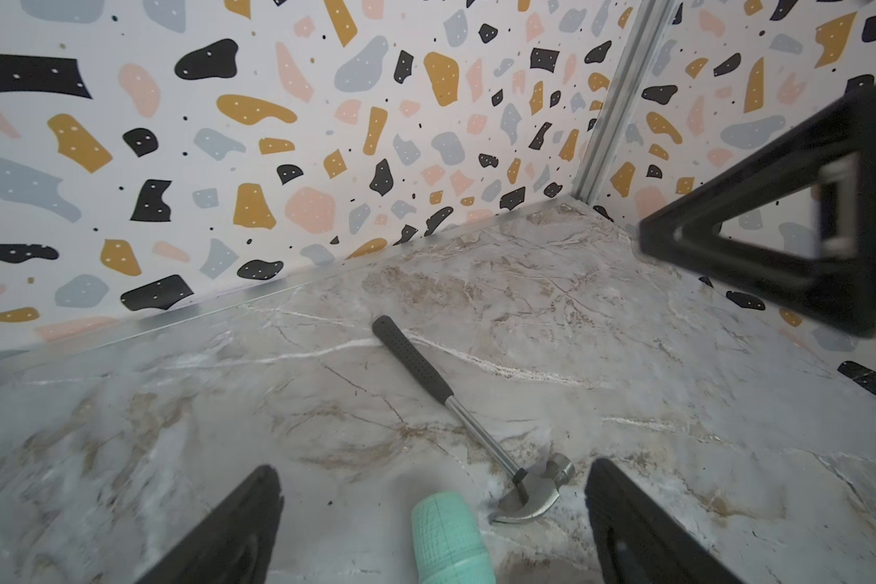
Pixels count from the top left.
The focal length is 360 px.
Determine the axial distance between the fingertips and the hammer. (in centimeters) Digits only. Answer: 11.8
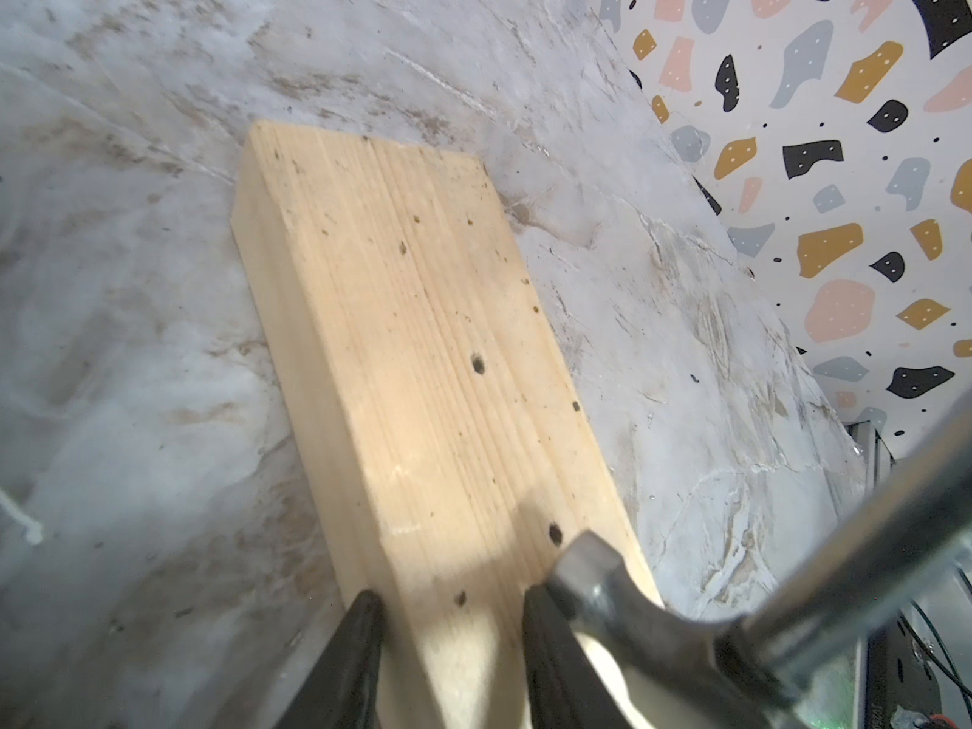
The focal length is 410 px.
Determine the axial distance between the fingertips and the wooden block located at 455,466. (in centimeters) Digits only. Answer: 1.7
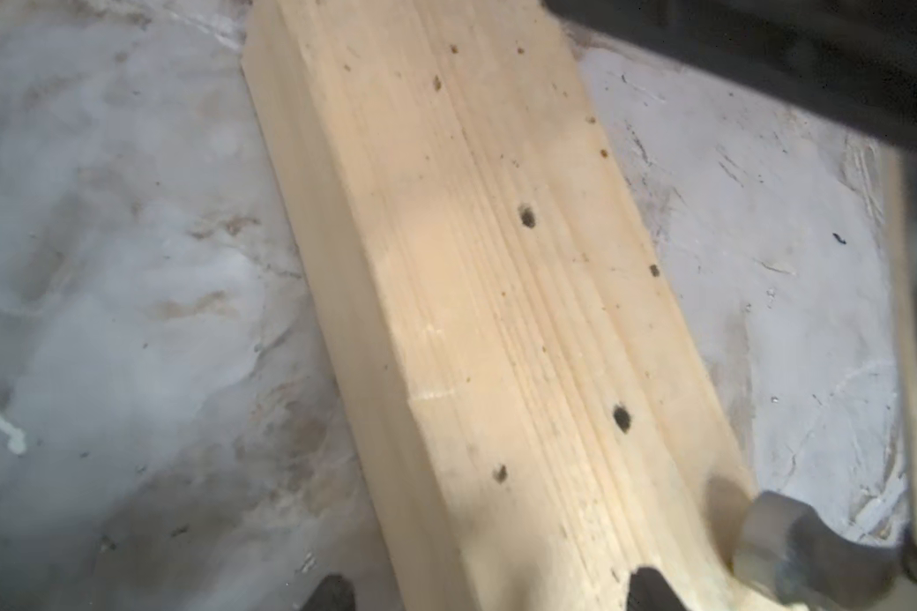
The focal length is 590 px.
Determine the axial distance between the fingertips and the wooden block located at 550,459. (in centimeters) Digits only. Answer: 2.7
